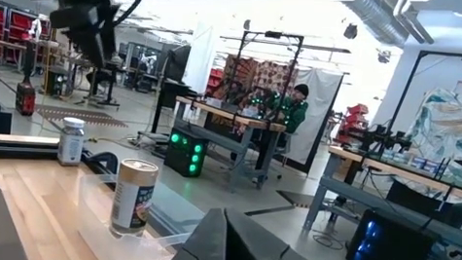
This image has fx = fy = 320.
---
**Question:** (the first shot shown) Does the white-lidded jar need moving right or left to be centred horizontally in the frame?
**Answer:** right

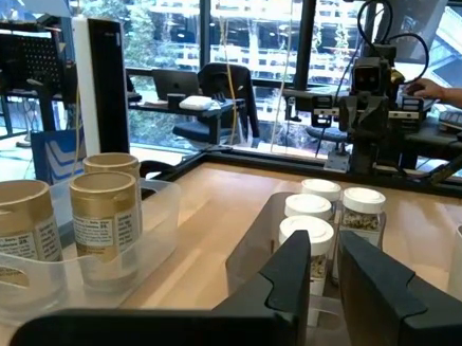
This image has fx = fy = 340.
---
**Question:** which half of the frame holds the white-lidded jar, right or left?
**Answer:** right

